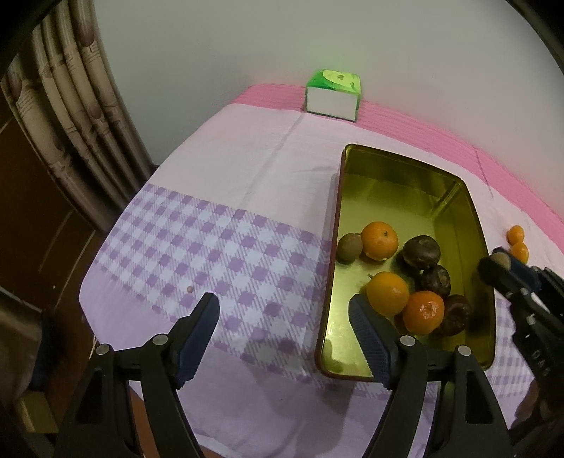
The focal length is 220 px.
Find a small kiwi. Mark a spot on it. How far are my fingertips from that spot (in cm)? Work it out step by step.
Where the fingertips would meet: pixel (282, 294), depth ≈ 13.1 cm
Small kiwi: pixel (348, 246), depth ≈ 18.9 cm
Ahead = object depth − fingertip depth = 18.9 − 13.1 = 5.8 cm
Right of the fingertips ≈ 6.0 cm
Down from the fingertips ≈ -2.7 cm
Distance = √(ahead² + right² + down²) = √(5.8² + 6.0² + (-2.7)²) = 8.8 cm
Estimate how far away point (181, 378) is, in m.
0.06
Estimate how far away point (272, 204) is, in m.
0.24
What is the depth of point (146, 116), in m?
0.64
